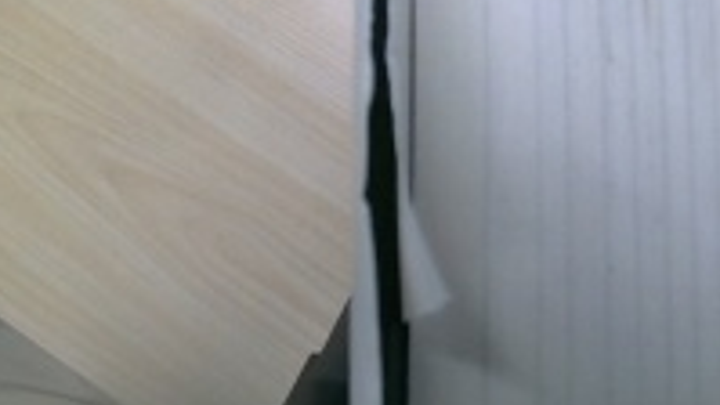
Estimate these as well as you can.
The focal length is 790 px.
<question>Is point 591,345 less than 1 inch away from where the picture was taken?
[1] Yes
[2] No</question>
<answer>[2]</answer>
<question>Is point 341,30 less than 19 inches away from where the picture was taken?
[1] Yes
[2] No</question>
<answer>[1]</answer>
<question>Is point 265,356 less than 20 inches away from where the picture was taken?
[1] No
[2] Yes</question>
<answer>[2]</answer>
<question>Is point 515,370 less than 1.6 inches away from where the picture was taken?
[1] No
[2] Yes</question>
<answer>[1]</answer>
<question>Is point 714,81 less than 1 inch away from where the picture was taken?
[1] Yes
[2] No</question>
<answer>[2]</answer>
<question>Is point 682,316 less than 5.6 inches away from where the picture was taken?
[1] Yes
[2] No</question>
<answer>[1]</answer>
